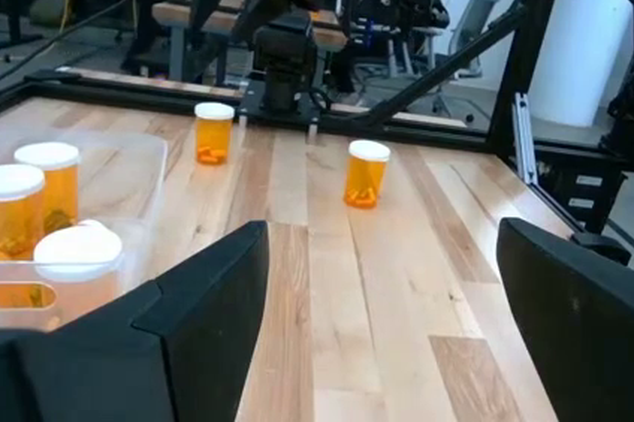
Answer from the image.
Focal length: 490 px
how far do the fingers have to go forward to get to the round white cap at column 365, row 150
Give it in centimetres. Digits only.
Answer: 41.5
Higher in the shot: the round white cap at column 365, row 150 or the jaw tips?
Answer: the round white cap at column 365, row 150
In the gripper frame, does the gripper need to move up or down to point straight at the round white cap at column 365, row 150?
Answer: down
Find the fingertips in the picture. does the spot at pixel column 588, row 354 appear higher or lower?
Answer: lower
